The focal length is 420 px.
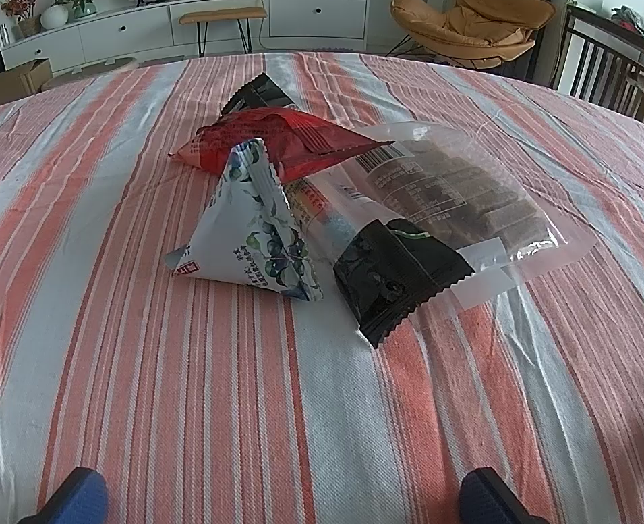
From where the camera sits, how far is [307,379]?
133 mm

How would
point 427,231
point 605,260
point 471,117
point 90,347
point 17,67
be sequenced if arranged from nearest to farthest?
1. point 90,347
2. point 427,231
3. point 605,260
4. point 471,117
5. point 17,67

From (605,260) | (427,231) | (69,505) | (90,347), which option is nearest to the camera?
(69,505)

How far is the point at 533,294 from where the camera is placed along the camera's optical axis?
0.555 ft

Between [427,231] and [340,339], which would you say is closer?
[340,339]

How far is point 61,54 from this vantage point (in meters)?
2.083

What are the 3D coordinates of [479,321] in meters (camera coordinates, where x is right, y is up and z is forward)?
(0.062, -0.021, 0.154)

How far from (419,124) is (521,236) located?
91 millimetres

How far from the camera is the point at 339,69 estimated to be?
0.391 metres

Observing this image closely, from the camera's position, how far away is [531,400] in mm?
129

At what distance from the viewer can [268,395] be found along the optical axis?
0.419ft

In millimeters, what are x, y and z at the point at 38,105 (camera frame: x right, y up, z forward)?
(-299, 194, 361)

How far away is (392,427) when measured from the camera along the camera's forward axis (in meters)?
0.121

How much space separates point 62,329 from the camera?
0.464 feet

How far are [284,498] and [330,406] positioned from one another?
33 millimetres

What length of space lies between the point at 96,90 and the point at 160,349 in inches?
14.35

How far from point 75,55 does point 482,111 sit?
274.0cm

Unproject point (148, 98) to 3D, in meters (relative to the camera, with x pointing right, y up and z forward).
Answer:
(-0.147, 0.153, 0.330)

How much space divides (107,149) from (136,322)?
0.559ft

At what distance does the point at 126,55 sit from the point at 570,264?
2.749 m

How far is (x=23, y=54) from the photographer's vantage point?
2001 millimetres

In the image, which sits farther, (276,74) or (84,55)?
(84,55)
